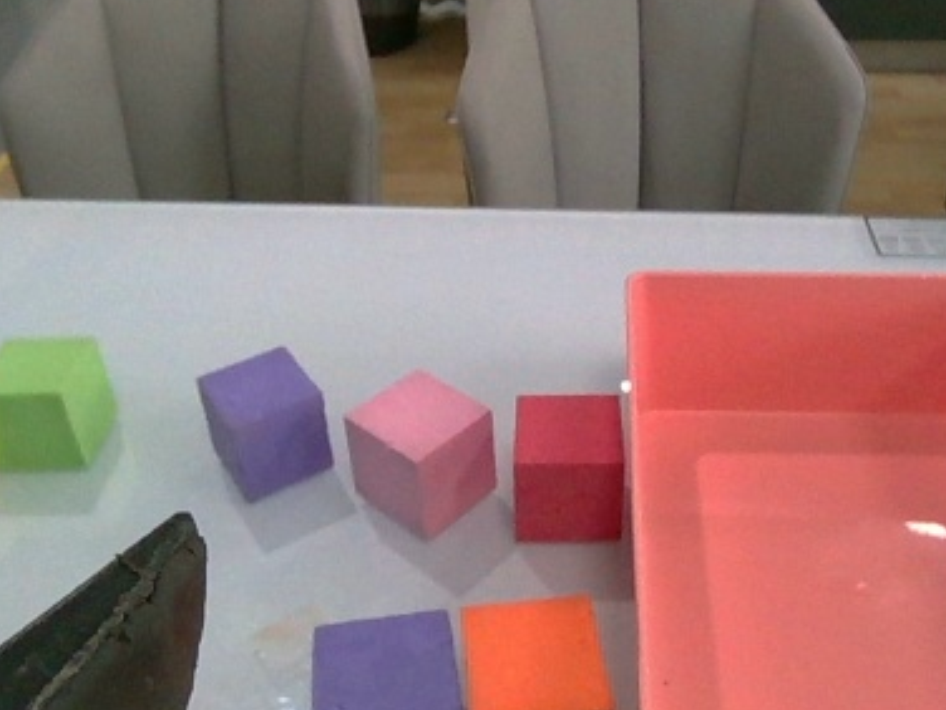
Input: In this wrist-cam shot, is the purple cube near 388,693 on the left or the right side of the fingers?
Output: Left
Input: In the approach direction, what's the distance between the fingertips and the purple cube near 388,693 (cm)?
Output: 20.6 centimetres
Input: how much to nudge the hand left or right for the orange cube near 532,650
Report lengths in cm.
Output: Left 1.1 centimetres
Input: Estimate how much forward motion is left before the fingertips draw even with the orange cube near 532,650. Report lengths in cm.
Output: 22.7 centimetres
